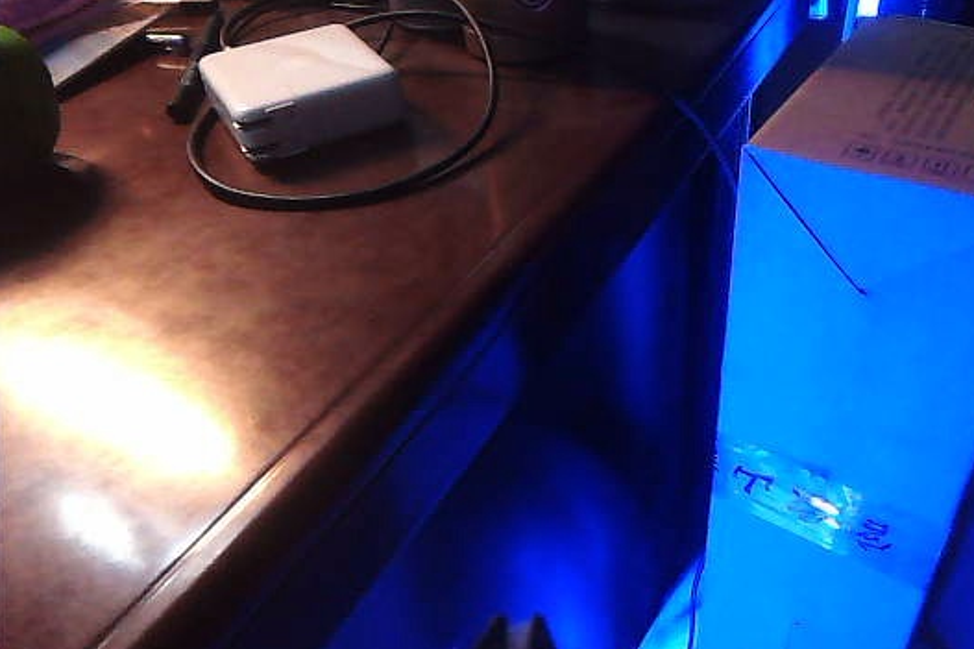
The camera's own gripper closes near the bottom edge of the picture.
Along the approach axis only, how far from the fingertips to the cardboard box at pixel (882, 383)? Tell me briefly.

Close to 22.5 centimeters.

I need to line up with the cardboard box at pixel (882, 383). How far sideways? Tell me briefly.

12.5 centimeters right.

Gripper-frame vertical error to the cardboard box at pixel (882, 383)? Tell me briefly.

Move the gripper 13.2 centimeters down.

